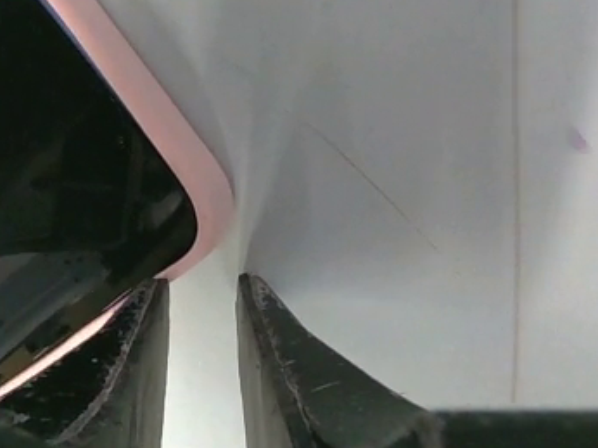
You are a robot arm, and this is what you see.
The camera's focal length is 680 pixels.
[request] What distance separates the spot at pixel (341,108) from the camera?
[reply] The spot at pixel (341,108) sits about 12.5 cm away.
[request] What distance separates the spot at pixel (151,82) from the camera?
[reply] The spot at pixel (151,82) sits about 13.4 cm away.
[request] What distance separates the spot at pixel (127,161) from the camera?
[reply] The spot at pixel (127,161) sits about 13.7 cm away.
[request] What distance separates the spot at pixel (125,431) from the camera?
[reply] The spot at pixel (125,431) sits about 7.4 cm away.
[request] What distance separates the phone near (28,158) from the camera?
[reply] The phone near (28,158) sits about 14.8 cm away.
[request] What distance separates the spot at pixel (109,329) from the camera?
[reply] The spot at pixel (109,329) sits about 10.6 cm away.
